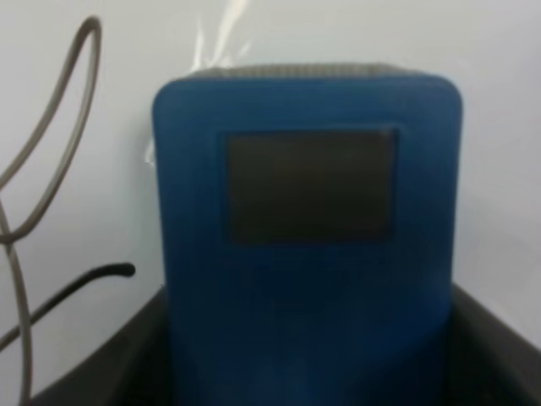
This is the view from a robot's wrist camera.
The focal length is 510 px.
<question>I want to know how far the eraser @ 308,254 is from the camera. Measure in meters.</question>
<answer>0.088 meters</answer>
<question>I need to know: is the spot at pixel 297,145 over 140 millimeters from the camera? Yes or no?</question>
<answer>no</answer>
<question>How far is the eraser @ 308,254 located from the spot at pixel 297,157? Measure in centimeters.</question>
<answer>1.7 centimeters</answer>
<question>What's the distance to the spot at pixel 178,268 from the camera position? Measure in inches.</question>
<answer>3.5 inches</answer>
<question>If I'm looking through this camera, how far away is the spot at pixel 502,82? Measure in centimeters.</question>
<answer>14.4 centimeters</answer>
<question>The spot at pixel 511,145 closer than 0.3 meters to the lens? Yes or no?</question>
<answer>yes</answer>
